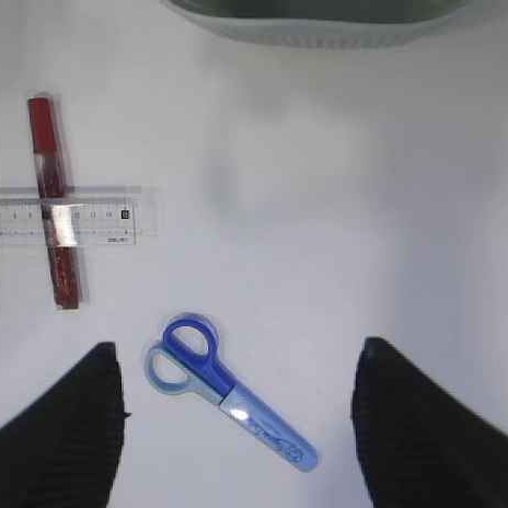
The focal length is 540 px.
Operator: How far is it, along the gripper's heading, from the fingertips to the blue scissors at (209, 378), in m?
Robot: The forward distance from the fingertips along the approach axis to the blue scissors at (209, 378) is 0.168 metres.
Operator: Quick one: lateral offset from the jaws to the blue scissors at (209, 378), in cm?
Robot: In the left-right direction, the blue scissors at (209, 378) is displaced from the claw by 1.3 centimetres left.
